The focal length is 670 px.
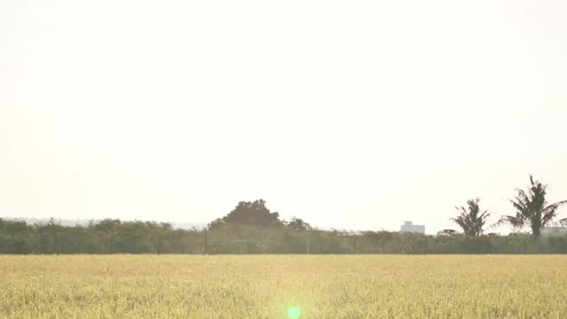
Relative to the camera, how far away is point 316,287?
14.1m

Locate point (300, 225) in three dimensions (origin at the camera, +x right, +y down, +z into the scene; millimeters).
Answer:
(1409, 5336, 54594)

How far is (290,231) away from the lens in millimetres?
44063

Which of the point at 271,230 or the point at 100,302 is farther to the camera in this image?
the point at 271,230

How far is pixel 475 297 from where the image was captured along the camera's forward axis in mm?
11844

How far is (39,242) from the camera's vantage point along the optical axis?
34999 millimetres

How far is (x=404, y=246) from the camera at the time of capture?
152 ft

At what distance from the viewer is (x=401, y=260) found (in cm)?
3328

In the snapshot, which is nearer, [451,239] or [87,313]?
[87,313]

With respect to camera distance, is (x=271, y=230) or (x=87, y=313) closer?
(x=87, y=313)

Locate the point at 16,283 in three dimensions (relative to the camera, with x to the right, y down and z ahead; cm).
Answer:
(-539, 251, 1361)

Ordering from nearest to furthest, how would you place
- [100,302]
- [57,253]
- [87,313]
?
[87,313] → [100,302] → [57,253]

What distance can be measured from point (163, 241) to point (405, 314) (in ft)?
100

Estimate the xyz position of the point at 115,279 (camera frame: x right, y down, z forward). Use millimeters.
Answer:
(-3970, 2824, 15906)

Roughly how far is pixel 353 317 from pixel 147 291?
504cm

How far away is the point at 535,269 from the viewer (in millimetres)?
24079

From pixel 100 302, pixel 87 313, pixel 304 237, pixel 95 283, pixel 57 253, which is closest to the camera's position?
pixel 87 313

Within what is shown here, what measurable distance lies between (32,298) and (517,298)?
819 centimetres

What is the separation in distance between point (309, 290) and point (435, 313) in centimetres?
414

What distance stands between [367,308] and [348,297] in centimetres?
187

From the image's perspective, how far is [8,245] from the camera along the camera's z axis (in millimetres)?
34217

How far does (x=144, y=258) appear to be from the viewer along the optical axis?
29.2 metres

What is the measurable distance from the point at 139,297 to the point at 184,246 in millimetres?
27603
